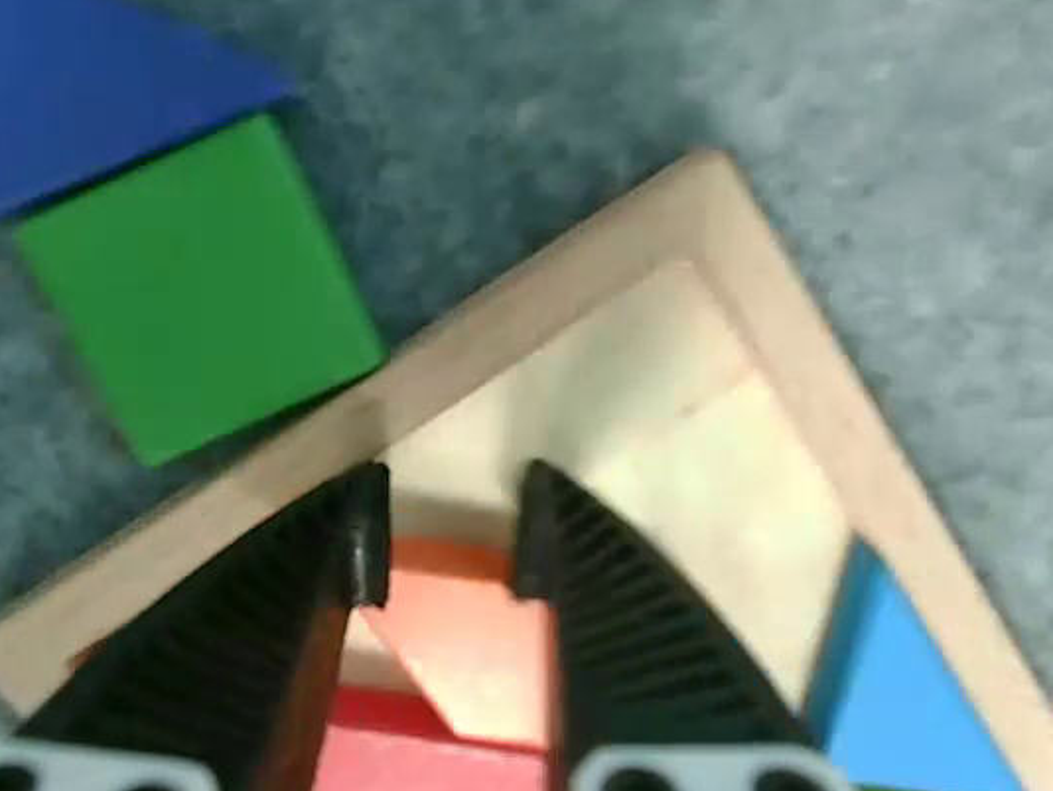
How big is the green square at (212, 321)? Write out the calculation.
Physical size ~ 3.5 cm
Edges: (141, 168), (257, 418)
Size in the image = sqrt((257 - 141)**2 + (418 - 168)**2) = 276 px
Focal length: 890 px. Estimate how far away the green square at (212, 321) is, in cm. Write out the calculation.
Distance from the camera = focal length * physical size / size in the image = 890 * 3.5 / 276 = 11.3 cm
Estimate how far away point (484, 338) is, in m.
0.116
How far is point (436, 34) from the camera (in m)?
0.116
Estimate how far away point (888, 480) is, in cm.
12.3
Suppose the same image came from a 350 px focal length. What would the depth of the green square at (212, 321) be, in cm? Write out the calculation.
Distance from the camera = focal length * physical size / size in the image = 350 * 3.5 / 276 = 4.4 cm
